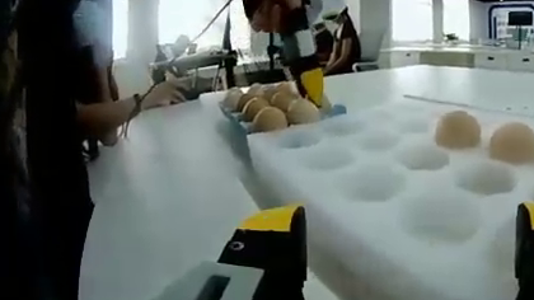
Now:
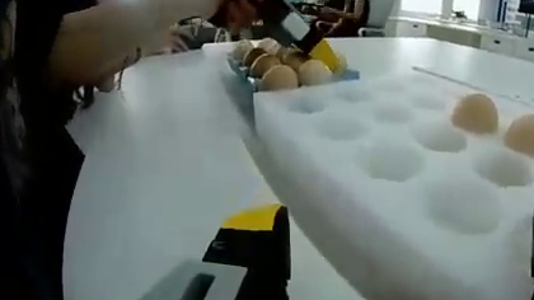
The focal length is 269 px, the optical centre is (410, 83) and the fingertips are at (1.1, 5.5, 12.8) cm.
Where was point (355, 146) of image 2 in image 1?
[341, 174]
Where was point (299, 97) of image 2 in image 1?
[289, 135]
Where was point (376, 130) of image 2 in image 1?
[362, 157]
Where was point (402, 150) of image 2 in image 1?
[385, 173]
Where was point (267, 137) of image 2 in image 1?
[261, 174]
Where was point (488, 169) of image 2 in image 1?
[470, 181]
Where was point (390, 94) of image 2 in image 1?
[378, 123]
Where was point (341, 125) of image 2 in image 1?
[328, 156]
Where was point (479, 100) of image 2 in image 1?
[459, 117]
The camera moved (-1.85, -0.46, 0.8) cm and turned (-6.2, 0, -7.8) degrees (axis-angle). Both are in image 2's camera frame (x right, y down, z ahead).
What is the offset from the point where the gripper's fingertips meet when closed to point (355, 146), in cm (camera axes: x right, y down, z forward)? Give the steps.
Same point in image 1: (341, 174)
Lens distortion: too large to triangulate
Depth ≈ 17.3 cm
Right of the camera ≈ -3.7 cm
Down from the camera ≈ 4.2 cm
Offset = (right, down, depth) - fingertips = (-3.7, 4.2, 17.3) - (1.1, 5.5, 12.8) = (-4.8, -1.3, 4.5) cm
Between the fingers? no
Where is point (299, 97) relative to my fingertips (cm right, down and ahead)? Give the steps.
Same point in image 1: (289, 135)
Lens distortion: too large to triangulate
Depth ≈ 23.7 cm
Right of the camera ≈ -10.4 cm
Down from the camera ≈ 1.3 cm
Offset = (right, down, depth) - fingertips = (-10.4, 1.3, 23.7) - (1.1, 5.5, 12.8) = (-11.5, -4.2, 10.9) cm
Between the fingers? no
